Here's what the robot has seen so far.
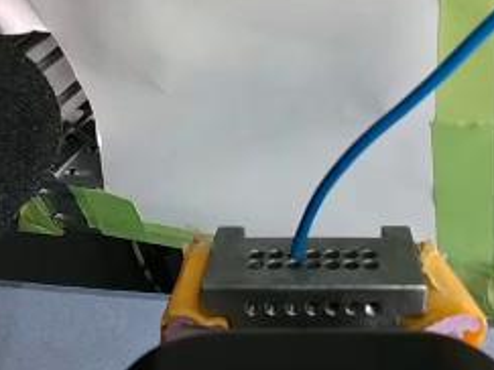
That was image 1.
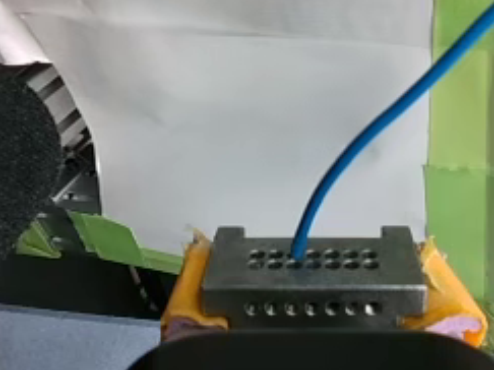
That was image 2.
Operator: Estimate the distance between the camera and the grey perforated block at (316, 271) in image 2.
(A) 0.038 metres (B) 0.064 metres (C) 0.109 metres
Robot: (C)
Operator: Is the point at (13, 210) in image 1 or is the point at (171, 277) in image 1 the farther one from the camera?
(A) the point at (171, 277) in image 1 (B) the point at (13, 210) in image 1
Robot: (A)
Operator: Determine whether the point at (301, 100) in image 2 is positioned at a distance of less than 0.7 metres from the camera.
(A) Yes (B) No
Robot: (A)
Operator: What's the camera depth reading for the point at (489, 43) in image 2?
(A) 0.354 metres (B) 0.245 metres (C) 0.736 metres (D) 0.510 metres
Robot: (B)
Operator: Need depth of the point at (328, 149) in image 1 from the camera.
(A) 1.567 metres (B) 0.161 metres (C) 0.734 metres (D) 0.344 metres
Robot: (D)
